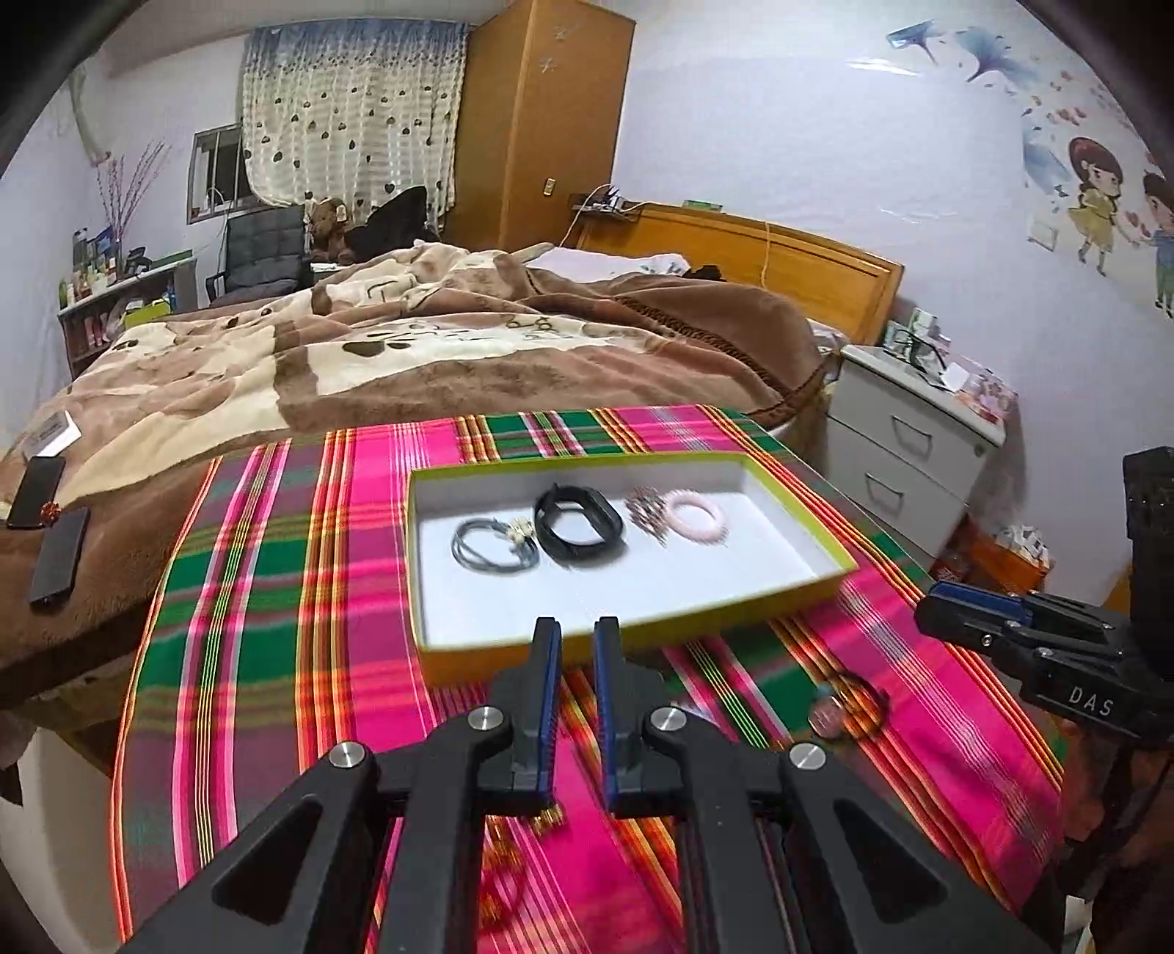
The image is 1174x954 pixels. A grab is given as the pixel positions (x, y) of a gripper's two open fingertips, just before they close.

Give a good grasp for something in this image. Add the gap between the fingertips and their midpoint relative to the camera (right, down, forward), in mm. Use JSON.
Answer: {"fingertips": [[501, 522], [632, 542]], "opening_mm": 90, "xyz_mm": [-10, 13, 303]}

